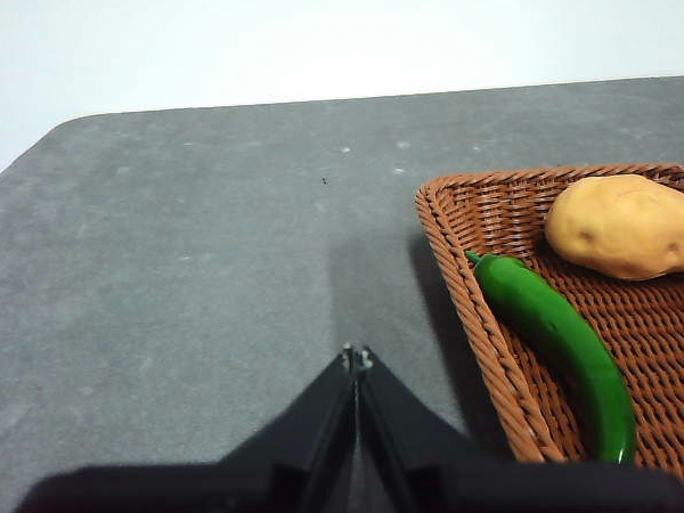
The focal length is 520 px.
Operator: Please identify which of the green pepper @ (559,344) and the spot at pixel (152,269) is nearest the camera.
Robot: the green pepper @ (559,344)
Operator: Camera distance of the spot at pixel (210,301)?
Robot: 13.7 in
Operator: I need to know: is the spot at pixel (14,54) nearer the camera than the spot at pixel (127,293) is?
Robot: no
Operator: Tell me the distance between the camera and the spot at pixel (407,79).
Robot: 28.6 in
